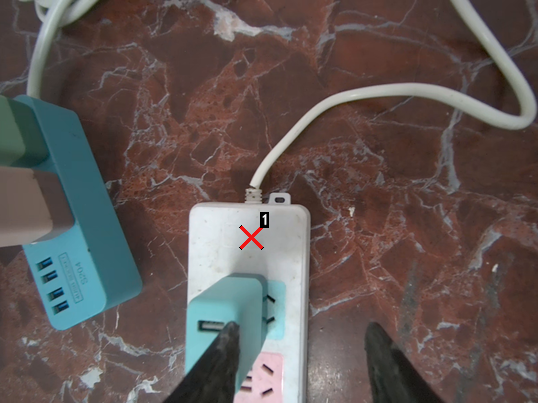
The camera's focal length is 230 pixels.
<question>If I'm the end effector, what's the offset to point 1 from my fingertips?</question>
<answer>Left 29mm / up 4mm / forward 59mm.</answer>
